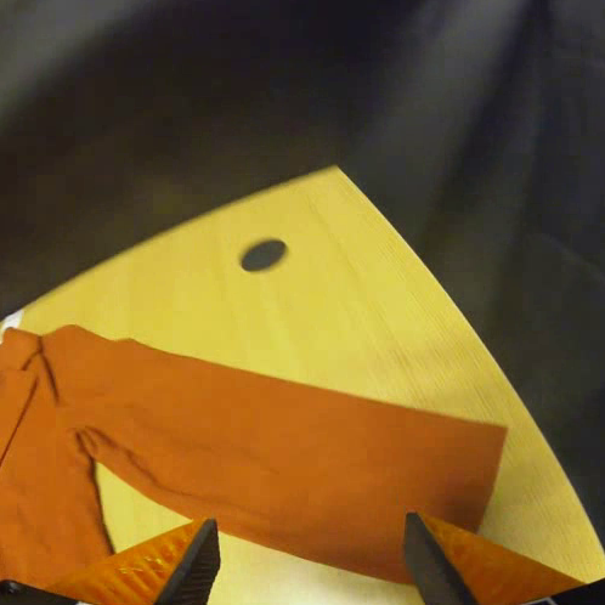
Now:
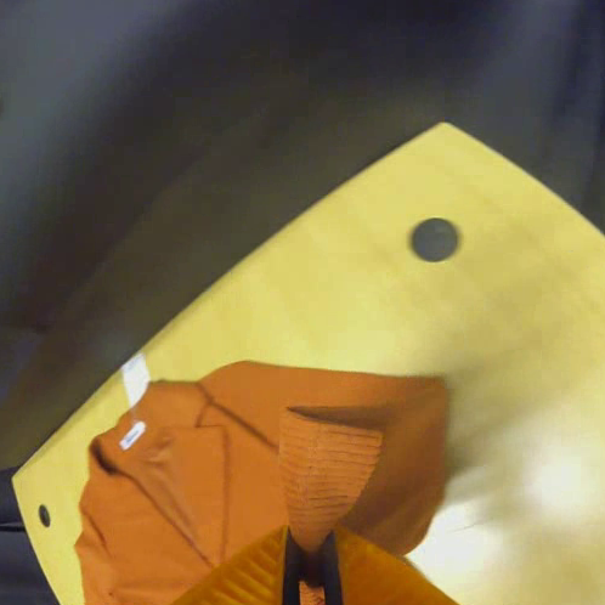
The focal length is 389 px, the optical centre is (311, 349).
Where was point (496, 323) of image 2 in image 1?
[270, 329]
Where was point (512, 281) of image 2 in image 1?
[307, 296]
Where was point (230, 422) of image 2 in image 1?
[43, 372]
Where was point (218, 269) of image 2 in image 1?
[98, 252]
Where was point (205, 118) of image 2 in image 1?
[108, 116]
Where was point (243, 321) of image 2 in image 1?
[96, 298]
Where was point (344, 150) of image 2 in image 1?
[226, 171]
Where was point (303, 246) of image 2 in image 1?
[168, 248]
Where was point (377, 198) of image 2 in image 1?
[242, 220]
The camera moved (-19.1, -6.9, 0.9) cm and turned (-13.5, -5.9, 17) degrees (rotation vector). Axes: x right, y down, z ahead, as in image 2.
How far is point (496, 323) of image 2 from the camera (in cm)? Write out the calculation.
Same point in image 1: (270, 329)
Lens distortion: too large to triangulate
Depth by eye ≈ 33.5 cm
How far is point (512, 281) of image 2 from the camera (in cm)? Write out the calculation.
Same point in image 1: (307, 296)
Lens distortion: too large to triangulate
Depth by eye ≈ 33.7 cm
